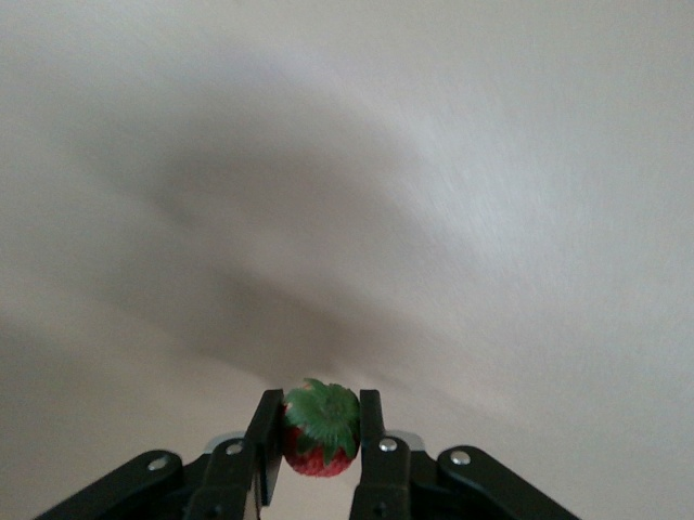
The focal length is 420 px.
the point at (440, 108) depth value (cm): 16.8
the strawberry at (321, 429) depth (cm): 13.8
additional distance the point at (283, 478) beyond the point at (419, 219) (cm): 3.2
